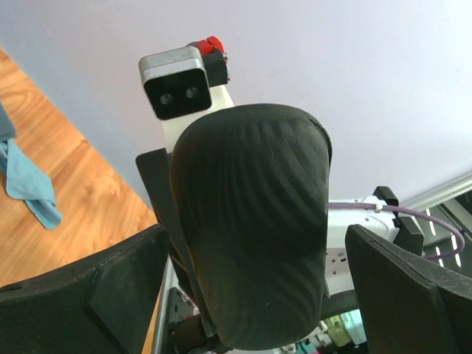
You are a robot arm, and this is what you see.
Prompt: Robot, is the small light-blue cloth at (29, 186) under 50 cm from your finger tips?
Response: Yes.

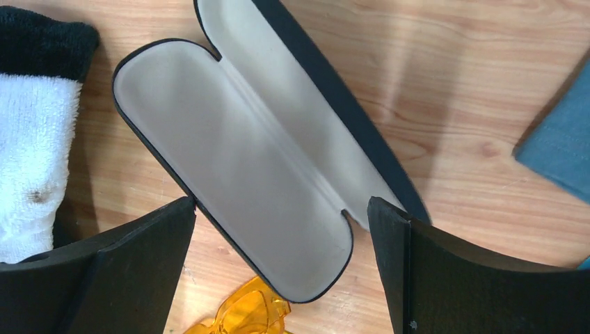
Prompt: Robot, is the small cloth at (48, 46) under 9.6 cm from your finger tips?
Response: No.

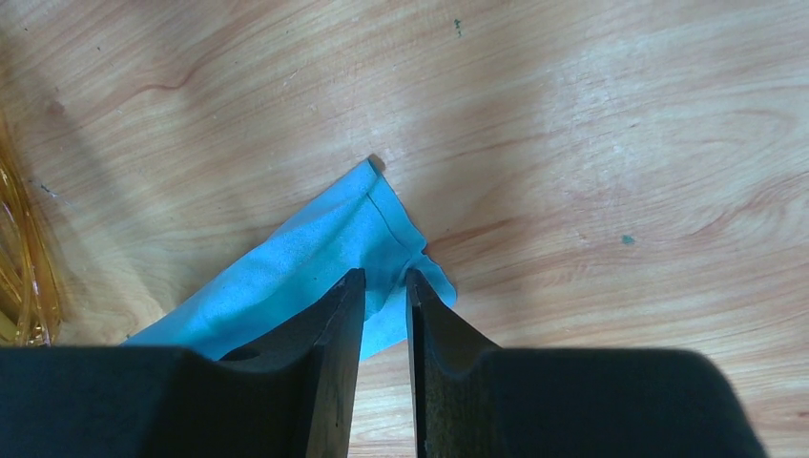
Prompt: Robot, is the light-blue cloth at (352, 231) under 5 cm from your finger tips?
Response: Yes.

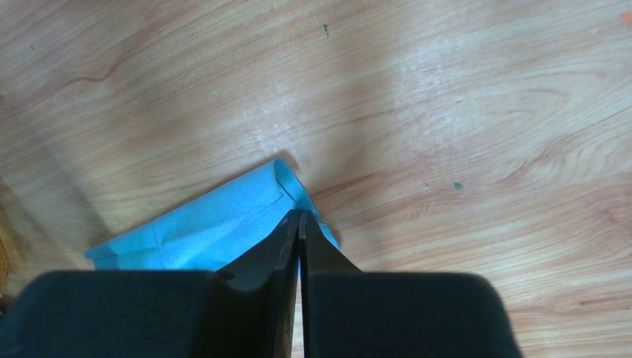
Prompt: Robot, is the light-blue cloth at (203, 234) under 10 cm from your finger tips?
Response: Yes.

